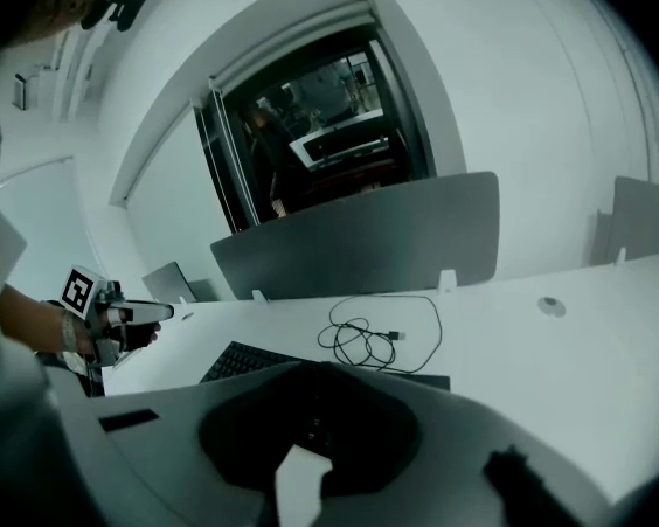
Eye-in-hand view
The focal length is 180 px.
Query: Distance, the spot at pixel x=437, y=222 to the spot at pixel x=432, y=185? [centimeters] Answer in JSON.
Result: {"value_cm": 7.4}
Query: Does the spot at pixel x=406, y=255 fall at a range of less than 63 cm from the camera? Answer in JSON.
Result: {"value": true}
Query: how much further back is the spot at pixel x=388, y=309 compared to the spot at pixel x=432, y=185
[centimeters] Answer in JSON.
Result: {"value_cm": 8.9}
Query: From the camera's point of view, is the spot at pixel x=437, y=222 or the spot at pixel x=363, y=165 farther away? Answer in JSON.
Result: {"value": "spot at pixel x=363, y=165"}
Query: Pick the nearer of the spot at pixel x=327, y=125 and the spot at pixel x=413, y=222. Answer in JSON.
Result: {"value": "spot at pixel x=413, y=222"}
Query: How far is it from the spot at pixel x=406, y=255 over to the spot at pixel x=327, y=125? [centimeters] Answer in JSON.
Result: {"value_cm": 164.3}
